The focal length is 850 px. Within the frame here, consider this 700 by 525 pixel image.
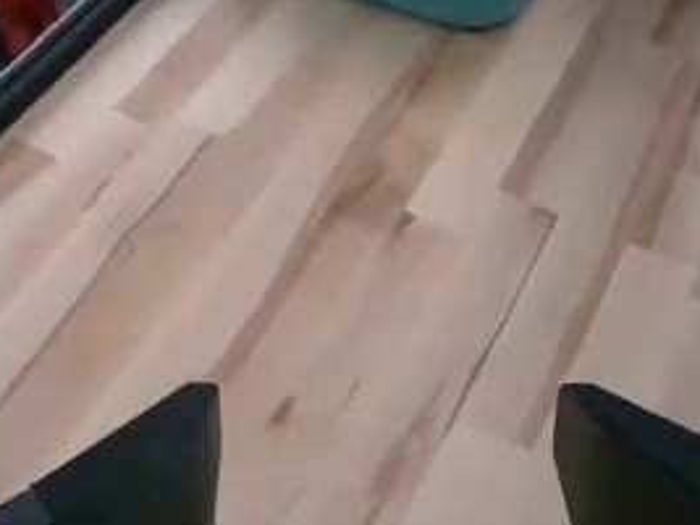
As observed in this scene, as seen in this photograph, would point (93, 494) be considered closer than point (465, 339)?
Yes

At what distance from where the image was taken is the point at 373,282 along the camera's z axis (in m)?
0.512

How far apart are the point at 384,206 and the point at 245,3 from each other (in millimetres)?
223

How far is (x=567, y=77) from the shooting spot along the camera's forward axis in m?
0.613

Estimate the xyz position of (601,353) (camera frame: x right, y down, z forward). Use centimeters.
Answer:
(14.2, 5.1, 48.7)

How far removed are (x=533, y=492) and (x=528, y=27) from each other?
1.176 feet

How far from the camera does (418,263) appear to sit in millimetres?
520

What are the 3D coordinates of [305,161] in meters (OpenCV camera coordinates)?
(-0.030, -0.067, 0.565)

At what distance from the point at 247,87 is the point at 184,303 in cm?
18.1

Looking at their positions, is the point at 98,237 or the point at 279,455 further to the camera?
the point at 98,237

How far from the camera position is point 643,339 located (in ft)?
1.612

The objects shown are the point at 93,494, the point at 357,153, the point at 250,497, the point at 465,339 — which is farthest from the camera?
the point at 357,153

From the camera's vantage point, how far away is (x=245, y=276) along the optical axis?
514 millimetres

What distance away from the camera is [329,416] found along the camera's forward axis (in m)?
0.462

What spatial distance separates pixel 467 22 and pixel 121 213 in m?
0.288

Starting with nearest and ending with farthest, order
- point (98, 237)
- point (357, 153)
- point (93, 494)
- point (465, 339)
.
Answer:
point (93, 494), point (465, 339), point (98, 237), point (357, 153)

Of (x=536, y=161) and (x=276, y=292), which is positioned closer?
(x=276, y=292)

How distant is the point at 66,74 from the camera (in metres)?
0.611

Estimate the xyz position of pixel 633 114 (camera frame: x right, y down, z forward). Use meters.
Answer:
(0.194, -0.102, 0.593)

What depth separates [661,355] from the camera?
486mm

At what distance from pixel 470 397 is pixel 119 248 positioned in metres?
0.232

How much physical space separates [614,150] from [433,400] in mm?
225

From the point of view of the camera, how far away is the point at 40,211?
0.540m
